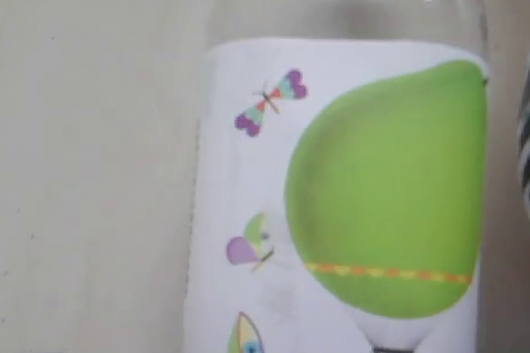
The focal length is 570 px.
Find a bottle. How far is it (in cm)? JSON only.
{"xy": [337, 243], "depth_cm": 10.2}
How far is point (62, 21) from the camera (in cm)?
17.7
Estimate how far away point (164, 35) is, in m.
0.173
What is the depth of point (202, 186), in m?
0.112
